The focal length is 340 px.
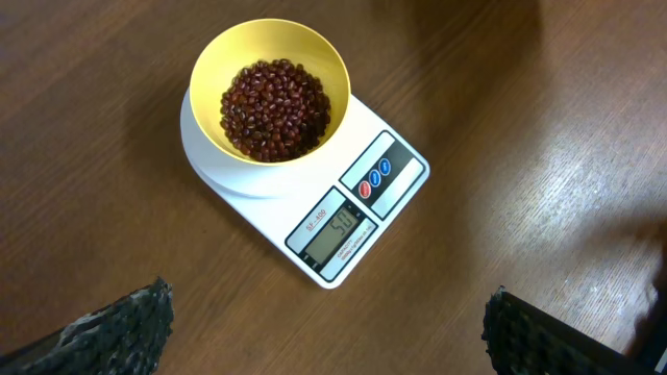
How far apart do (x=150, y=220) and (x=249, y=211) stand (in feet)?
0.321

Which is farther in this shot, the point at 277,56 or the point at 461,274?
the point at 461,274

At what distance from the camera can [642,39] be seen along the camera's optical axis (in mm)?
392

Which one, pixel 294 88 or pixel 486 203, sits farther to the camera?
pixel 486 203

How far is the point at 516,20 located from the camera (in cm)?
38.4

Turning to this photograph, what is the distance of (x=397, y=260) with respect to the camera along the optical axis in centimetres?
32.0

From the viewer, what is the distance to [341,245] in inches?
11.90

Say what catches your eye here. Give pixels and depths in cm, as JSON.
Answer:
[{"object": "scale", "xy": [354, 223], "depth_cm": 30.7}, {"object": "bowl", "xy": [269, 63], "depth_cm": 30.2}]

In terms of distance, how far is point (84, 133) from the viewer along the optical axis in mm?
323

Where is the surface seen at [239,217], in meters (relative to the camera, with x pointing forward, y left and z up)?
(0.318, 0.089, -0.027)

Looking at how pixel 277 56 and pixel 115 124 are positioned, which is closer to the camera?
pixel 277 56

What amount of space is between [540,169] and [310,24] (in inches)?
11.33

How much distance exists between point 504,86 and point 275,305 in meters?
0.328

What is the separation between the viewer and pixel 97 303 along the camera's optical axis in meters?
0.294

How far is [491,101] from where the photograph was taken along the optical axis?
14.22 inches

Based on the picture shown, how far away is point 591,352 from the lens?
0.063 meters

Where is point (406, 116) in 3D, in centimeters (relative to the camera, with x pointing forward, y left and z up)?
(35.0, -7.5, 7.5)

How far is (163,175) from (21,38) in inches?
8.14
